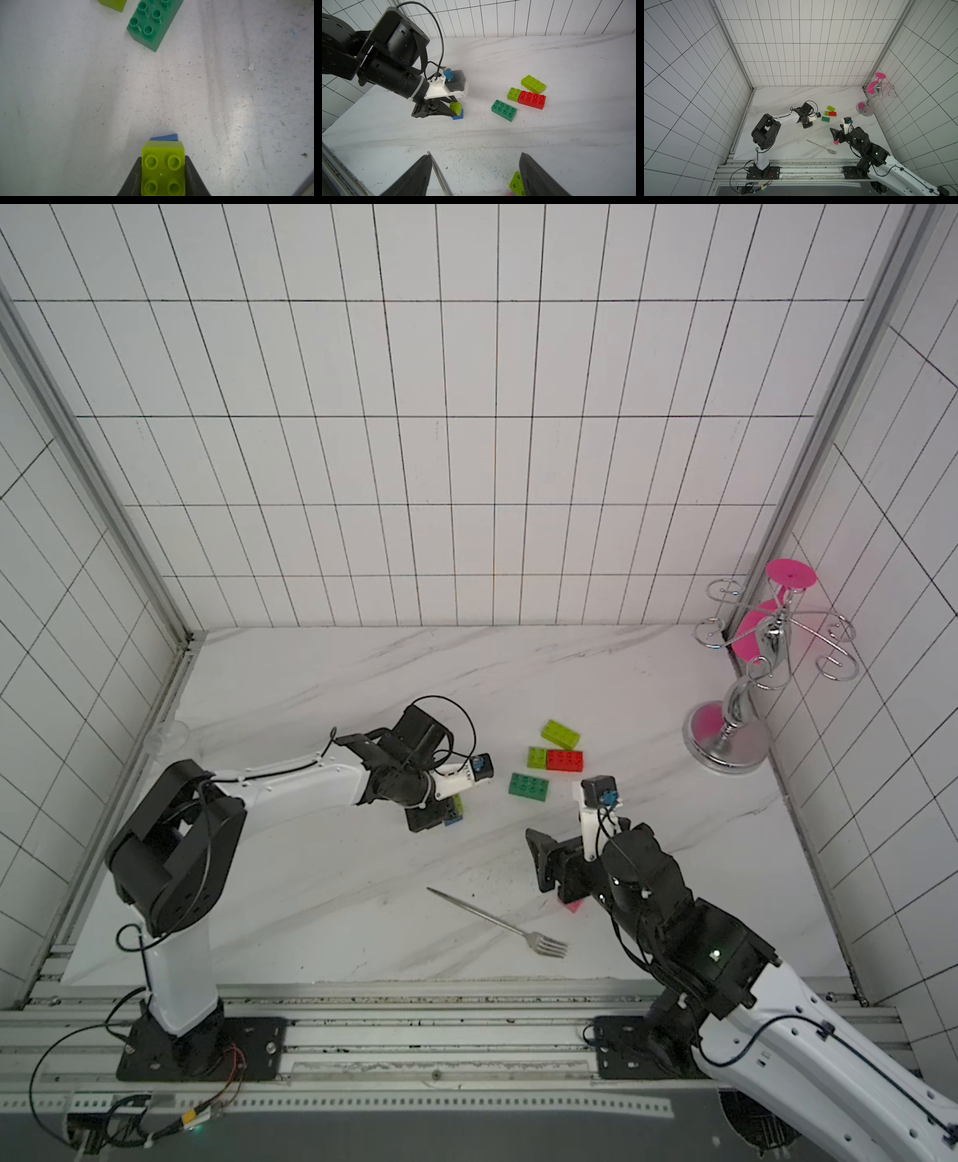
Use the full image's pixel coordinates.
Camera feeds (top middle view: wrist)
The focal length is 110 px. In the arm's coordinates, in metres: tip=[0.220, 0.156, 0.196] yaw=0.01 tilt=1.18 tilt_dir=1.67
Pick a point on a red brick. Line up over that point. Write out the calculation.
Red brick: pixel (532, 100)
Spot straight below the gripper: (492, 183)
Error right in the picture ≈ 0.128 m
Error up in the picture ≈ 0.171 m
Picture right, in the arm's axes = (cos(yaw), sin(yaw)) = (cos(0.01), sin(0.01)) = (1.000, 0.010)
Picture up, in the arm's axes = (-sin(yaw), cos(yaw)) = (-0.010, 1.000)
Move = error right × picture right + error up × picture up = 0.128 × (1.000, 0.010) + 0.171 × (-0.010, 1.000) = (0.126, 0.172) m
Target = tip + move = (0.220, 0.156) + (0.126, 0.172) = (0.346, 0.328) m
Length of the move = √(0.126² + 0.172²) = 0.213 m
Lined up to begin with (within 0.02 m)? 0.213 ≥ 0.02, so no
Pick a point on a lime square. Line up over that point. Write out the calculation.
Lime square: pixel (513, 94)
Spot straight below the gripper: (492, 183)
Error right in the picture ≈ 0.084 m
Error up in the picture ≈ 0.197 m
Picture right, in the arm's axes = (cos(yaw), sin(yaw)) = (cos(0.01), sin(0.01)) = (1.000, 0.010)
Picture up, in the arm's axes = (-sin(yaw), cos(yaw)) = (-0.010, 1.000)
Move = error right × picture right + error up × picture up = 0.084 × (1.000, 0.010) + 0.197 × (-0.010, 1.000) = (0.082, 0.198) m
Target = tip + move = (0.220, 0.156) + (0.082, 0.198) = (0.302, 0.354) m
Length of the move = √(0.082² + 0.198²) = 0.214 m
Lined up to begin with (within 0.02 m)? 0.214 ≥ 0.02, so no
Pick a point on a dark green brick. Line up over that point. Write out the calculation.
Dark green brick: pixel (504, 110)
Spot straight below the gripper: (492, 183)
Error right in the picture ≈ 0.047 m
Error up in the picture ≈ 0.149 m
Picture right, in the arm's axes = (cos(yaw), sin(yaw)) = (cos(0.01), sin(0.01)) = (1.000, 0.010)
Picture up, in the arm's axes = (-sin(yaw), cos(yaw)) = (-0.010, 1.000)
Move = error right × picture right + error up × picture up = 0.047 × (1.000, 0.010) + 0.149 × (-0.010, 1.000) = (0.046, 0.149) m
Target = tip + move = (0.220, 0.156) + (0.046, 0.149) = (0.266, 0.305) m
Length of the move = √(0.046² + 0.149²) = 0.156 m
Lined up to begin with (within 0.02 m)? 0.156 ≥ 0.02, so no
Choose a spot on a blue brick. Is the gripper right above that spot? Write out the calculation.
Blue brick: pixel (458, 117)
Spot straight below the gripper: (492, 183)
Error right in the picture ≈ -0.088 m
Error up in the picture ≈ 0.151 m
Picture right, in the arm's axes = (cos(yaw), sin(yaw)) = (cos(0.01), sin(0.01)) = (1.000, 0.010)
Picture up, in the arm's axes = (-sin(yaw), cos(yaw)) = (-0.010, 1.000)
Move = error right × picture right + error up × picture up = -0.088 × (1.000, 0.010) + 0.151 × (-0.010, 1.000) = (-0.090, 0.150) m
Target = tip + move = (0.220, 0.156) + (-0.090, 0.150) = (0.130, 0.306) m
Length of the move = √((-0.090)² + 0.150²) = 0.175 m
Lined up (within 0.02 m)? 0.175 ≥ 0.02, so no
